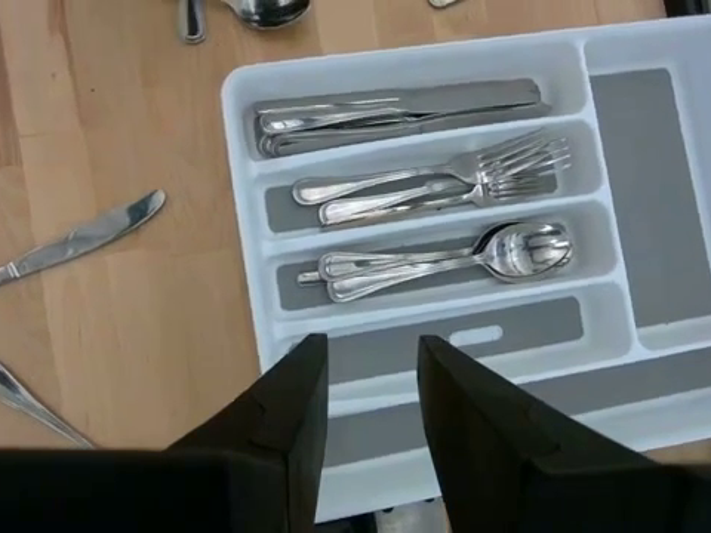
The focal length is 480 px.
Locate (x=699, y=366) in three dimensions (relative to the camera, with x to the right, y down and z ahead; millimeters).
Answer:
(279, 81, 401)

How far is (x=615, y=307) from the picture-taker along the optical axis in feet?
1.18

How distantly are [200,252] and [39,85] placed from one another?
0.565 feet

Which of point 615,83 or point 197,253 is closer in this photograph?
point 197,253

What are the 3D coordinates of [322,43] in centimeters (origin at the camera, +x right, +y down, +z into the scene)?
(-2.7, -17.5, 37.6)

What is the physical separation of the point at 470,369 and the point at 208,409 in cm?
29.9

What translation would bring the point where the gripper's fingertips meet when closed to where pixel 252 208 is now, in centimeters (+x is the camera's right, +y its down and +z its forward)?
(-7.7, -6.0, 22.3)

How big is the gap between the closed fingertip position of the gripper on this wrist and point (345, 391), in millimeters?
256

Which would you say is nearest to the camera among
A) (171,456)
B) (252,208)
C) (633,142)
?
(171,456)

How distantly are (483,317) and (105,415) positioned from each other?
0.29 meters

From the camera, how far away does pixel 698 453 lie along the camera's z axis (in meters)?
0.40

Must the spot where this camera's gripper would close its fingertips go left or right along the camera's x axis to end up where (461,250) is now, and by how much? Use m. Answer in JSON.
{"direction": "right", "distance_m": 0.075}

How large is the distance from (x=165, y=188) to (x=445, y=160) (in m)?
0.21

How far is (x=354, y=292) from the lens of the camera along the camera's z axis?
356 mm

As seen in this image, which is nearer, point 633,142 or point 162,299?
point 162,299

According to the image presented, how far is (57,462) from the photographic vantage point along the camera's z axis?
1.32 inches

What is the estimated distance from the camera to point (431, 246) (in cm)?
36.8

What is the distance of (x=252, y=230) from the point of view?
1.056 feet

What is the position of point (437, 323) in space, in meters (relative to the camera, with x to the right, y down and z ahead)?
(0.062, 0.043, 0.369)

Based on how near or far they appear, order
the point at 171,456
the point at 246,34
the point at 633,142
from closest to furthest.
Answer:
the point at 171,456, the point at 246,34, the point at 633,142

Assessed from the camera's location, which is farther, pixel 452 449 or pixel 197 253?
pixel 197 253

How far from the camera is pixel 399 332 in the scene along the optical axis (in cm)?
36.5

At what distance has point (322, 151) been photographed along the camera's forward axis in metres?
0.35

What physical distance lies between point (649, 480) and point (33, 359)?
0.39 m

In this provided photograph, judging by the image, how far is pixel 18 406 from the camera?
12.74 inches

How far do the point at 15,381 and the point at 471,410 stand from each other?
0.36 metres

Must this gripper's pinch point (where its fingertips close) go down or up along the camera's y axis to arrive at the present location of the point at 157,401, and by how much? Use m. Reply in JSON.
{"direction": "down", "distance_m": 0.079}
